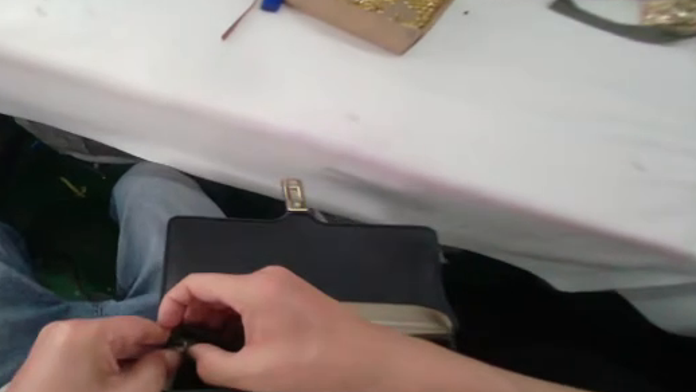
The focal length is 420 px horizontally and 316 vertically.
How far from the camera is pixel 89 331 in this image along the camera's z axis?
0.208 m

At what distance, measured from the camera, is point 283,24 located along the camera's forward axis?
43.7 centimetres

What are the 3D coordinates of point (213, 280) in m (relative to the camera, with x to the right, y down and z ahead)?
(-0.086, 0.076, 0.269)

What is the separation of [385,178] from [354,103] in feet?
0.328

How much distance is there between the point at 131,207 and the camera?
44.5 centimetres

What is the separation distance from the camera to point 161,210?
0.445 meters

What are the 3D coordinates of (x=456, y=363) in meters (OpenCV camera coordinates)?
(0.055, 0.125, 0.279)

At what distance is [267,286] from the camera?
0.847ft

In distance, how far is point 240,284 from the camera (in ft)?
0.861

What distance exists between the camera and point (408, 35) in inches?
17.67

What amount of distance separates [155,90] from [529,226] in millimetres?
408

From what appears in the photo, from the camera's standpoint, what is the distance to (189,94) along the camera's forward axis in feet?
1.216

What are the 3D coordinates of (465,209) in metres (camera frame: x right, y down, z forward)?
(0.103, 0.017, 0.486)

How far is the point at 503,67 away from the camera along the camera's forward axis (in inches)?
20.71
